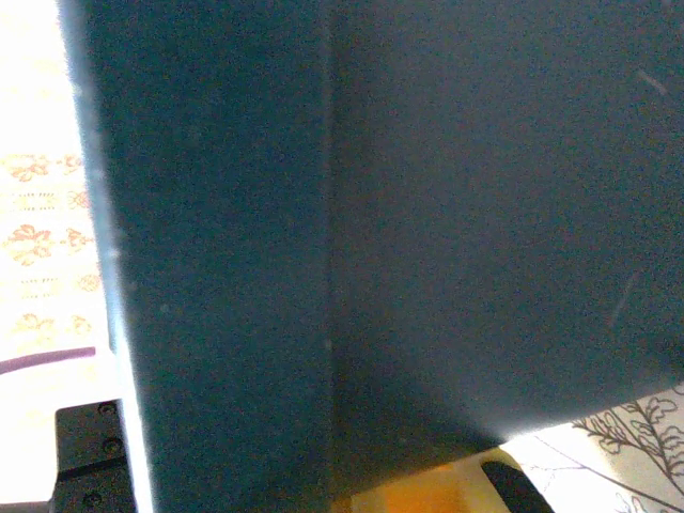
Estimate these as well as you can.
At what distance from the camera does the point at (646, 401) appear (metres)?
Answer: 0.069
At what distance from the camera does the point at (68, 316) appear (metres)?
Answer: 0.643
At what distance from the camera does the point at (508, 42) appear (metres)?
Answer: 0.044
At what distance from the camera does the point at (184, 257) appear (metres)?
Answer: 0.039
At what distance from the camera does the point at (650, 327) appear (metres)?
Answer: 0.064
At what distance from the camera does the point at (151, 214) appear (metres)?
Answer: 0.036
